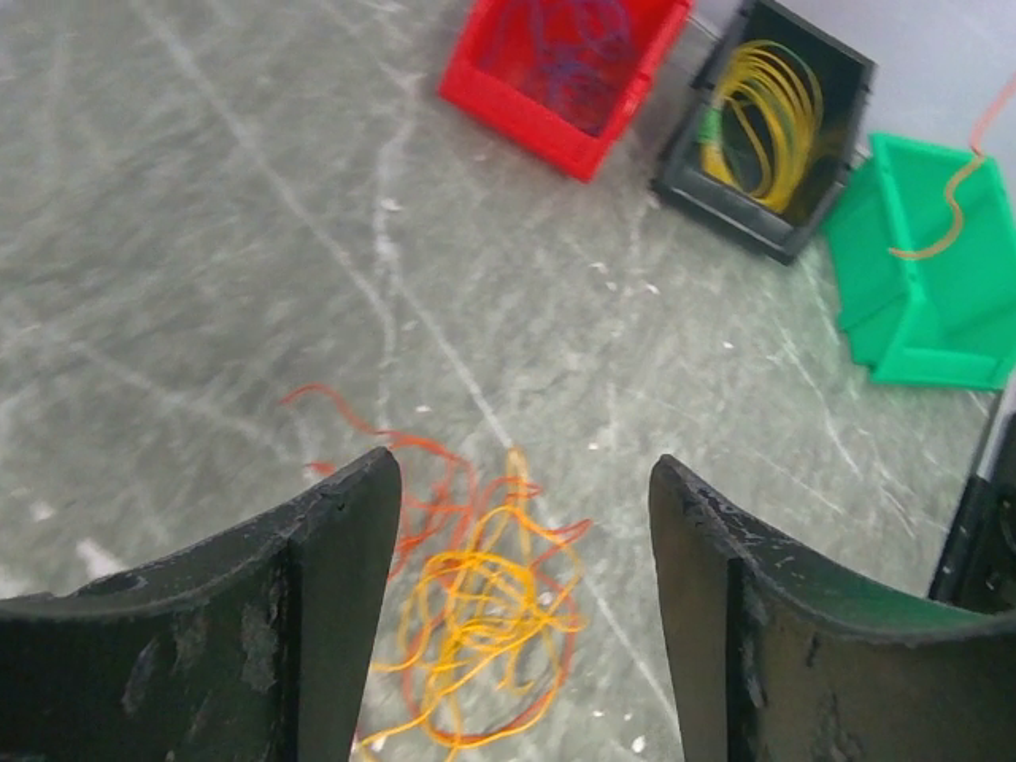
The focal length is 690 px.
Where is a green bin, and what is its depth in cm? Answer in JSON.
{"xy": [942, 313], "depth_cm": 56.4}
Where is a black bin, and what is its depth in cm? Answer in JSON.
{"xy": [773, 234], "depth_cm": 49.8}
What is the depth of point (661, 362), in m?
0.472
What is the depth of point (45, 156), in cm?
39.3
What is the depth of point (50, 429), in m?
0.347
